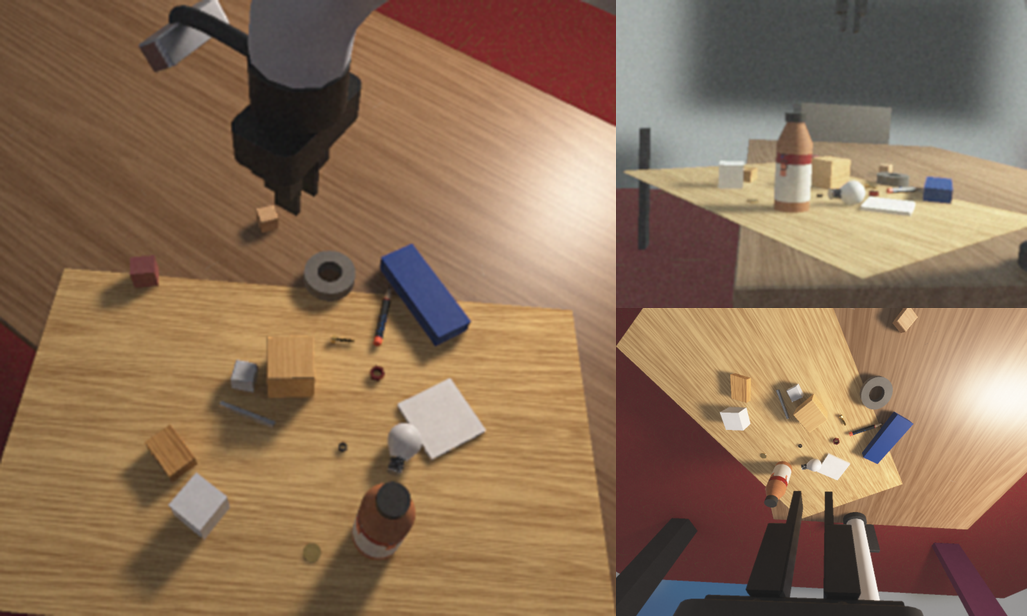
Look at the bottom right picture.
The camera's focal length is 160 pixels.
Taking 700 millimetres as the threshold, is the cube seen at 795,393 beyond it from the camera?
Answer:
no
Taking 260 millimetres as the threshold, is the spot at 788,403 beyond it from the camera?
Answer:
yes
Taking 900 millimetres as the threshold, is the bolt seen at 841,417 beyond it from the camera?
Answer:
no
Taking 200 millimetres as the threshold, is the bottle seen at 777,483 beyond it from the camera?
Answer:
yes
